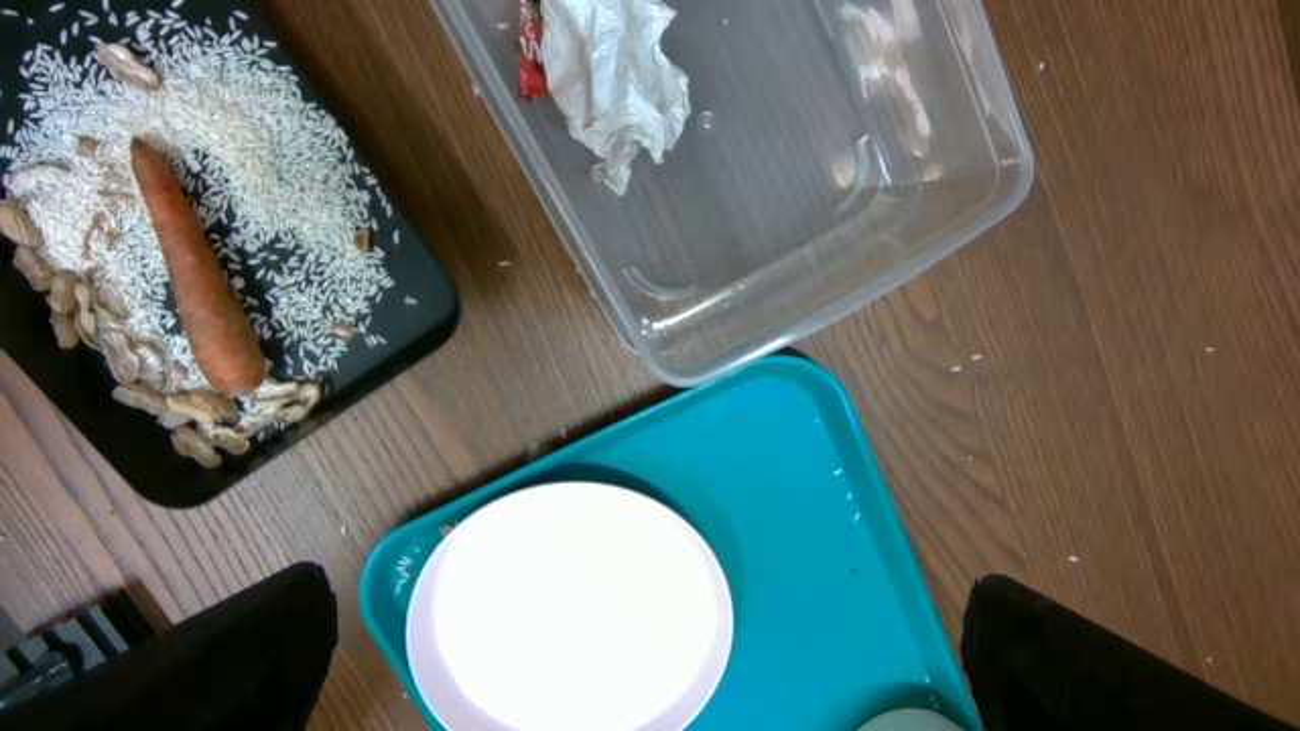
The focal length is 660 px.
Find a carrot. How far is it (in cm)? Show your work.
Location: (214, 321)
Edges: (143, 142), (244, 392)
Size in the image = √((244 − 143)² + (392 − 142)²) = 270 px
Actual size ≈ 12.8 cm
Distance from the camera = focal length × actual size ÷ size in the image = 660 × 12.8 ÷ 270 = 31.3 cm
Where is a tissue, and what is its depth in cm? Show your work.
Location: (620, 94)
Edges: (557, 102), (685, 78)
Size in the image = √((685 − 557)² + (102 − 78)²) = 130 px
Actual size ≈ 6.1 cm
Distance from the camera = focal length × actual size ÷ size in the image = 660 × 6.1 ÷ 130 = 31.0 cm
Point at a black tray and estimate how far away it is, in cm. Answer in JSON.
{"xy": [70, 372], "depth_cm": 31.5}
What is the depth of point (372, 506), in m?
0.372
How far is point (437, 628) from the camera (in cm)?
38.0
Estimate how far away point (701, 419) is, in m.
0.384
